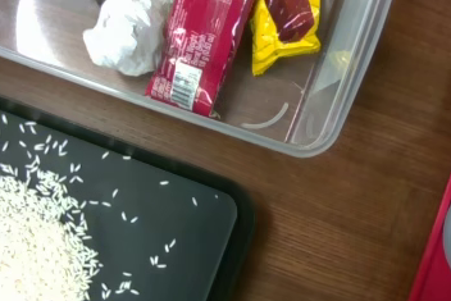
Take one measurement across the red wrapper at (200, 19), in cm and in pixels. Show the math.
Actual size ≈ 4.5 cm
Endpoints: (173, 9), (242, 35)
Apparent size = √((242 - 173)² + (35 - 9)²) = 74 px
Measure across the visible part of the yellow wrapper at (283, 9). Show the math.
Actual size ≈ 4.3 cm
Endpoints: (255, 6), (319, 13)
Apparent size = √((319 - 255)² + (13 - 6)²) = 64 px
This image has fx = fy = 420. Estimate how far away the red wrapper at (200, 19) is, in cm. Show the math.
Depth = focal length × actual size / apparent size = 420 × 4.5 / 74 = 25.5 cm
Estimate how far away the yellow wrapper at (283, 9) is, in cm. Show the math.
Depth = focal length × actual size / apparent size = 420 × 4.3 / 64 = 28.2 cm
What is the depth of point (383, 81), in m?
0.322
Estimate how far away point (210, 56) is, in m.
0.268
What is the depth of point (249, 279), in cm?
30.9
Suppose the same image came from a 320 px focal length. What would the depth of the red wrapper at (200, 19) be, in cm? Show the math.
Depth = focal length × actual size / apparent size = 320 × 4.5 / 74 = 19.5 cm
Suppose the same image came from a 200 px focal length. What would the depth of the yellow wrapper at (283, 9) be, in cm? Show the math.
Depth = focal length × actual size / apparent size = 200 × 4.3 / 64 = 13.4 cm
